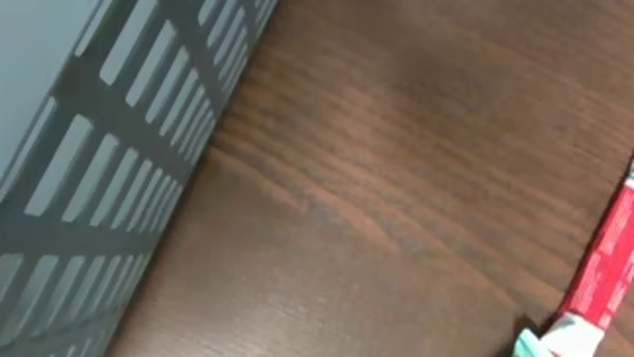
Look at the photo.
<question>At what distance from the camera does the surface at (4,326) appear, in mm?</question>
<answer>172 millimeters</answer>
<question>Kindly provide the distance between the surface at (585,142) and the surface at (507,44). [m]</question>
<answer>0.077 meters</answer>
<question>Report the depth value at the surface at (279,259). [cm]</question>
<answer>36.5 centimeters</answer>
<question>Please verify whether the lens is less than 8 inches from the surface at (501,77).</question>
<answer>no</answer>
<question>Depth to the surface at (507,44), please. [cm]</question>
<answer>38.2 centimeters</answer>
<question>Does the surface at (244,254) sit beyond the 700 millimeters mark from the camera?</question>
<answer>no</answer>
